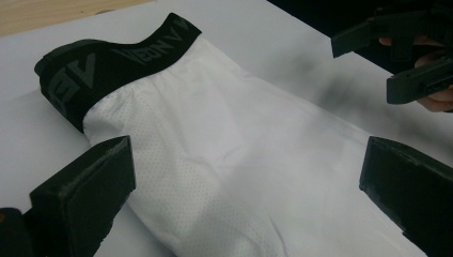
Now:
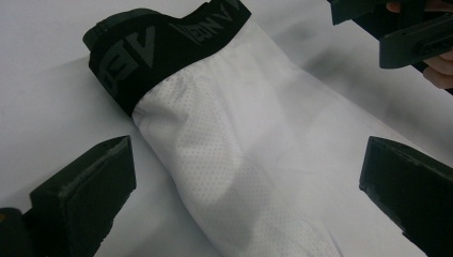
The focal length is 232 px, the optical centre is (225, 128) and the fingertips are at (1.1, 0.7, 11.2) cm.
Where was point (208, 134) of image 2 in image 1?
[147, 140]
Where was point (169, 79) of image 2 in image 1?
[109, 96]
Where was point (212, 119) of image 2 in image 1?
[151, 127]
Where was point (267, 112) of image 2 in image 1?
[217, 118]
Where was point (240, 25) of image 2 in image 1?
[190, 43]
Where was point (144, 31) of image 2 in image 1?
[85, 58]
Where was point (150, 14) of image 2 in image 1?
[92, 43]
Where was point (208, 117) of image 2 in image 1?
[147, 125]
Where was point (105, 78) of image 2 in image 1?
[55, 102]
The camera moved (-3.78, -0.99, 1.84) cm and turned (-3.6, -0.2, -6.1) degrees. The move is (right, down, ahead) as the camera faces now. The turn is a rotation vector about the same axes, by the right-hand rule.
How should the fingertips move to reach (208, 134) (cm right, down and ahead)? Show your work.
Match in image 1: (147, 140)
Lens distortion: small
Without the rotation = (147, 140) rotated by (3.6, 0.2, 6.1) degrees = (148, 117)
Shift in x = 148 - 208 = -60 px
Pixels from centre = 148 - 225 = -77 px
Depth = (focal length * move right - pixels from centre * move ahead) / shift = (232 * (-3.78) - (-77) * 1.84) / (-60) = (-876.96 - (-141.68)) / (-60) = -735.28 / (-60) = 12.3 cm
Right of the camera = (x - centre x) * depth / focal length = (208 - 225) * 12.3 / 232 = -0.9 cm
Down from the camera = (y - centre y) * depth / focal length = (134 - 128) * 12.3 / 232 = 0.3 cm
From the fingertips = (right, down, depth) - fingertips = (-0.9, 0.3, 12.3) - (1.1, 0.7, 11.2) = (-2.0, -0.4, 1.1) cm
Between the fingers? maybe
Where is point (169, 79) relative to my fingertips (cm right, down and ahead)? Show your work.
Match in image 1: (109, 96)
Lens distortion: small
Without the rotation = (109, 96) rotated by (3.6, 0.2, 6.1) degrees = (113, 69)
Shift in x = 113 - 169 = -56 px
Pixels from centre = 113 - 225 = -112 px
Depth = (focal length * move right - pixels from centre * move ahead) / shift = (232 * (-3.78) - (-112) * 1.84) / (-56) = (-876.96 - (-206.08)) / (-56) = -670.88 / (-56) = 12.0 cm
Right of the camera = (x - centre x) * depth / focal length = (169 - 225) * 12.0 / 232 = -2.9 cm
Down from the camera = (y - centre y) * depth / focal length = (79 - 128) * 12.0 / 232 = -2.5 cm
From the fingertips = (right, down, depth) - fingertips = (-2.9, -2.5, 12.0) - (1.1, 0.7, 11.2) = (-4.0, -3.2, 0.8) cm
Between the fingers? no
